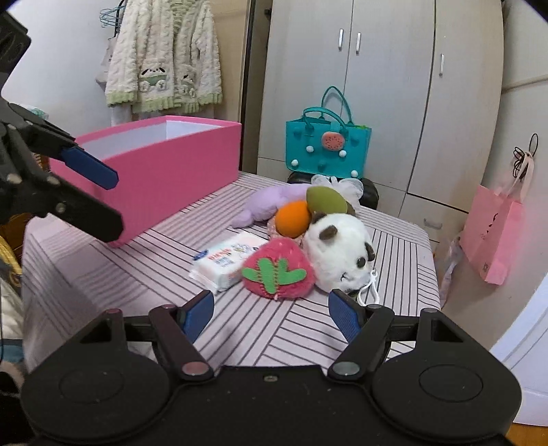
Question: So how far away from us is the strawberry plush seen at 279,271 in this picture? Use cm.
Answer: 22.7 cm

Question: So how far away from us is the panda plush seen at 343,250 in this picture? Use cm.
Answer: 21.6 cm

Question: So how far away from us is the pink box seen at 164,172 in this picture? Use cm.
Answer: 30.7 cm

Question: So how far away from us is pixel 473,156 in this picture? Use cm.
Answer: 79.9 cm

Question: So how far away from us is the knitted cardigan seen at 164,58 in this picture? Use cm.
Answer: 81.4 cm

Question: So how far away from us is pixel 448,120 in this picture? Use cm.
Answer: 78.2 cm

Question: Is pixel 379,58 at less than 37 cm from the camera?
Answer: nope

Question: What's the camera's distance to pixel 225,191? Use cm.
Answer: 43.4 cm

